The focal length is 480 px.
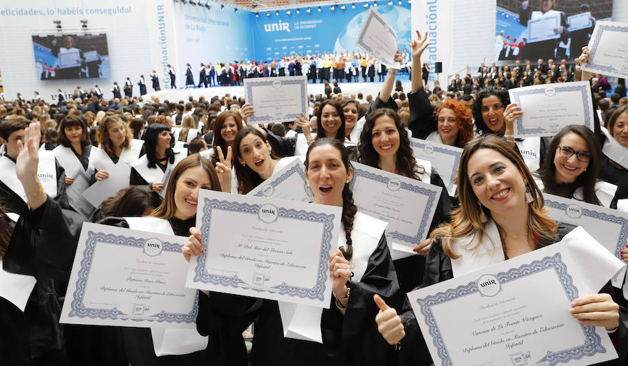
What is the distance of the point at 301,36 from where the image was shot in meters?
34.1

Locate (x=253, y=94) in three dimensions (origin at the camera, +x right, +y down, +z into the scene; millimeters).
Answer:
(-643, -944, 5145)

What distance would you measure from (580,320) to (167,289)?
1.61 meters

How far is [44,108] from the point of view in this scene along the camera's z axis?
17422 mm

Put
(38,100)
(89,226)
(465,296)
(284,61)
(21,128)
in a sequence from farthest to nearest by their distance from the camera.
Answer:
(284,61) → (38,100) → (21,128) → (89,226) → (465,296)

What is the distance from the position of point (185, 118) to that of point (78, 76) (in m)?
26.6

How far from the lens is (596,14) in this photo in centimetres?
2227

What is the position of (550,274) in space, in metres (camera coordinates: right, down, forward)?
(0.81, 0.31, 1.66)

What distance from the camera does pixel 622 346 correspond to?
69.5 inches

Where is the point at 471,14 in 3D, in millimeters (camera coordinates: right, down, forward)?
(7532, -8083, 23125)

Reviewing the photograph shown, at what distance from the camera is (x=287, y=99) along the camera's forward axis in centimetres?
516

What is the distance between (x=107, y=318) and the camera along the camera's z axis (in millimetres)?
2037

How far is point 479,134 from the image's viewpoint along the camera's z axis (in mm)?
4531

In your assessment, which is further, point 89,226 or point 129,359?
point 129,359

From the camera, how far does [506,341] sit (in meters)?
1.65

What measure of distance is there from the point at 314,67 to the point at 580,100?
25.6 m

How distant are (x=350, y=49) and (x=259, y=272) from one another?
32.3 metres

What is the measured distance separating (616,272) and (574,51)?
24.5 m

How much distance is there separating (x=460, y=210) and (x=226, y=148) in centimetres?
318

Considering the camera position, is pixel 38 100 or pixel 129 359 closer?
pixel 129 359

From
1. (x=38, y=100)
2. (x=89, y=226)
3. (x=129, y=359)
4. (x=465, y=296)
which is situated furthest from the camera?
(x=38, y=100)

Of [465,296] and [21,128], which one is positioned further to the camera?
[21,128]

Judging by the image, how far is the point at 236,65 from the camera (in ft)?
97.6
